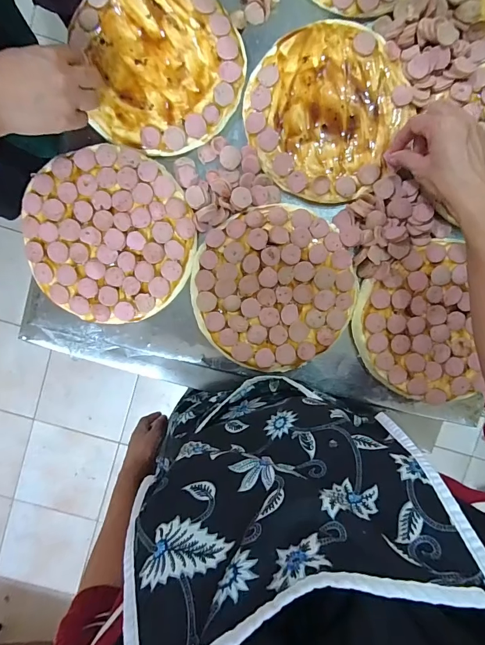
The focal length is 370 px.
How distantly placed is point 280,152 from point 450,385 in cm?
35.7

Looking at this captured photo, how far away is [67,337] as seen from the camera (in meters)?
0.506

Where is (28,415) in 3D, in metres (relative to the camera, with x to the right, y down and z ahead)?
(-0.749, 0.324, 1.353)

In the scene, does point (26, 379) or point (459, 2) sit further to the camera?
point (26, 379)

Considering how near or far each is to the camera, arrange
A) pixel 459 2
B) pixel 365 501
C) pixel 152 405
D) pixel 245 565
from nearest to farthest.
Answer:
pixel 245 565
pixel 365 501
pixel 459 2
pixel 152 405

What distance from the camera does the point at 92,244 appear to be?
444 millimetres

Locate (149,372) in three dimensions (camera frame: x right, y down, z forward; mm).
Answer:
(-127, 67, 519)

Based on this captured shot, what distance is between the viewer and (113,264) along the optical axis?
45.3 cm

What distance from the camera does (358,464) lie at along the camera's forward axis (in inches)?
10.13

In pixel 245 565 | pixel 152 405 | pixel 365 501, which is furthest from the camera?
pixel 152 405

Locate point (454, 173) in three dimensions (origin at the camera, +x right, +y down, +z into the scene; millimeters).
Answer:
(202, -142, 342)

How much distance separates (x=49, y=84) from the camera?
347 mm

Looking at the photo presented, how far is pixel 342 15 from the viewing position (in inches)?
16.64

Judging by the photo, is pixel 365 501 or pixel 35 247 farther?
pixel 35 247

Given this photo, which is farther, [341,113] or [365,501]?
[341,113]

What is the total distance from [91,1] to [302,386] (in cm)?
48.8

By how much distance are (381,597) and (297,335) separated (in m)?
0.310

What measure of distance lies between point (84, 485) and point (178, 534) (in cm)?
139.5

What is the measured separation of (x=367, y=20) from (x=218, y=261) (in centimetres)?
34.1

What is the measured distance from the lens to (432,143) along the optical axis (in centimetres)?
36.0

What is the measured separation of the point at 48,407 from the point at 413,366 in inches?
50.75

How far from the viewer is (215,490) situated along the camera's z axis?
247 mm

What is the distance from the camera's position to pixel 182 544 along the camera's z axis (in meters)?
0.218
